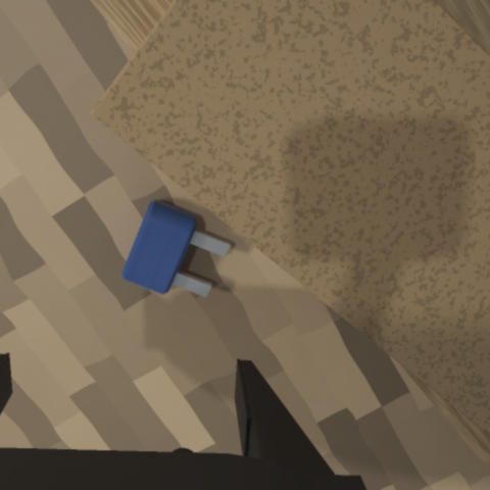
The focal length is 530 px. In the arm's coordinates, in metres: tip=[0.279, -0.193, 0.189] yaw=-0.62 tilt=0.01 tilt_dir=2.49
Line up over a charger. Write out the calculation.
Charger: pixel (168, 250)
Spot straight below the gripper: (149, 265)
Error right in the image ≈ 0.008 m
Error up in the image ≈ 0.007 m
Image right, in the arm's axes = (cos(yaw), sin(yaw)) = (cos(-0.62), sin(-0.62)) = (0.814, -0.581)
Image up, in the arm's axes = (-sin(yaw), cos(yaw)) = (0.581, 0.814)
Move = error right · image right + error up · image up = 0.008 · (0.814, -0.581) + 0.007 · (0.581, 0.814) = (0.011, 0.001) m
Goal = tip + move = (0.279, -0.193) + (0.011, 0.001) = (0.290, -0.192) m
Length of the move = √(0.011² + 0.001²) = 0.011 m
Already lined up (within 0.02 m)? 0.011 < 0.02, so yes
